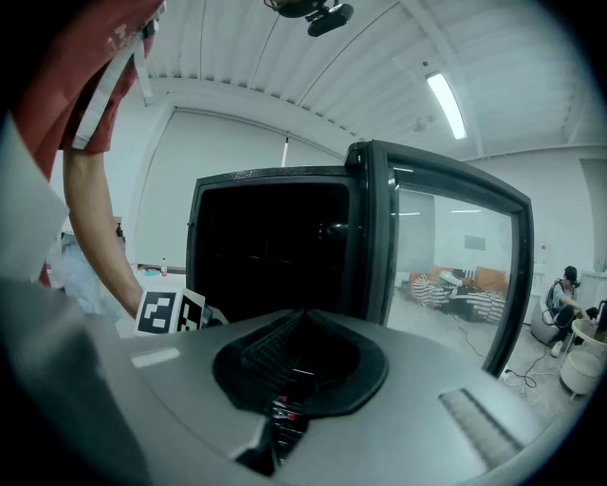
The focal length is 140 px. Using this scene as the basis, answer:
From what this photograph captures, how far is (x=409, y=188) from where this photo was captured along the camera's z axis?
15.6 centimetres

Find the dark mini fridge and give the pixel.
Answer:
(269, 248)

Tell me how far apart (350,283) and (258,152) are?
2185 millimetres

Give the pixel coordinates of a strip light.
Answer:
(446,103)

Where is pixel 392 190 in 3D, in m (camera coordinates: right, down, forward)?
(0.096, -0.055, 0.139)

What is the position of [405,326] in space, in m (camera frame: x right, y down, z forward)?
(0.138, 0.119, 0.155)

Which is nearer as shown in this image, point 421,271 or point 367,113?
point 421,271

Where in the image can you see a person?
(567, 296)

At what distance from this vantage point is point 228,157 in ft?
5.235

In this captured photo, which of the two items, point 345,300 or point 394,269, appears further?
point 345,300

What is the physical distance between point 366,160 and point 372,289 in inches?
5.53

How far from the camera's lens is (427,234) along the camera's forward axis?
0.154 metres

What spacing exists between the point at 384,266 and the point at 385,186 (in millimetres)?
83

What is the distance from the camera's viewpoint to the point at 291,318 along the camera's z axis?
0.094m

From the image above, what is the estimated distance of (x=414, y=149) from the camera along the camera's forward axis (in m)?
0.129

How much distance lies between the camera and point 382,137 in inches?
83.20

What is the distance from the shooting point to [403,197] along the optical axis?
0.157m

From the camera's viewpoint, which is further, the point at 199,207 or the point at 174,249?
the point at 174,249

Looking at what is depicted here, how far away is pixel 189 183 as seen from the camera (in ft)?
4.545

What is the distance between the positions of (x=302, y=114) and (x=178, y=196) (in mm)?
2059
